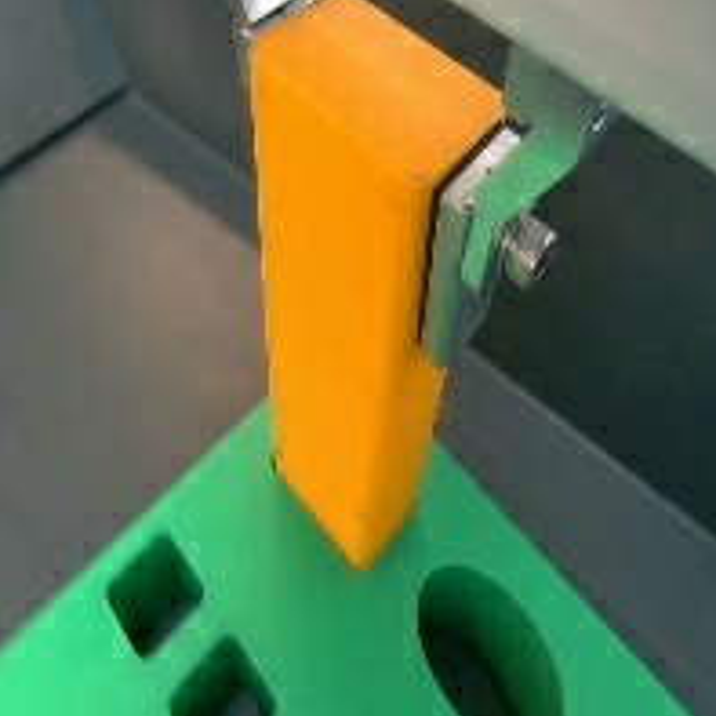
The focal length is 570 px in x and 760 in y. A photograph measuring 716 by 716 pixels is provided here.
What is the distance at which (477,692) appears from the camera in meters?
0.232

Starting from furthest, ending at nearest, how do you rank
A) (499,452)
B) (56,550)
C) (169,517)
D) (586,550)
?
(499,452) > (586,550) > (56,550) > (169,517)

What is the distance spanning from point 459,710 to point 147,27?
0.366 meters

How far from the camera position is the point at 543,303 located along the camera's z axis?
290 mm

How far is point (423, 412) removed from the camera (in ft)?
0.546

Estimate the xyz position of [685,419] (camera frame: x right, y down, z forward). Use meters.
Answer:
(0.152, 0.022, 0.269)

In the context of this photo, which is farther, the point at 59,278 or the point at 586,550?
the point at 59,278

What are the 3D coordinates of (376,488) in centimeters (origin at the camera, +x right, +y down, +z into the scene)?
(0.5, 2.9, 17.0)

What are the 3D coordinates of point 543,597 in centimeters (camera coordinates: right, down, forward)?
(6.7, 6.5, 20.6)

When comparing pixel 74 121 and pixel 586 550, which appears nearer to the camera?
pixel 586 550

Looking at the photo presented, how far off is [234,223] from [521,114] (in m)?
0.281

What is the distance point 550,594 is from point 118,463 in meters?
0.198

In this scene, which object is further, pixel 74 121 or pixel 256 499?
pixel 74 121

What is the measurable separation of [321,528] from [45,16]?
34.5 centimetres

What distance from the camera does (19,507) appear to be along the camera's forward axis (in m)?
0.254

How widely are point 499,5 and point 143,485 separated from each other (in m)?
0.237

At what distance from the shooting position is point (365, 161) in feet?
0.353

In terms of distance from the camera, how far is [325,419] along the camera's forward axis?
16.8 centimetres

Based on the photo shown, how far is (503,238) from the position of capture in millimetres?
106

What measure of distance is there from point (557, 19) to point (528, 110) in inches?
0.86

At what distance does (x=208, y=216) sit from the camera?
14.07 inches

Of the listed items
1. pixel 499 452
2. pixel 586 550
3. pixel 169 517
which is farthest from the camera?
pixel 499 452

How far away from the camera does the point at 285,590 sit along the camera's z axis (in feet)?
0.651
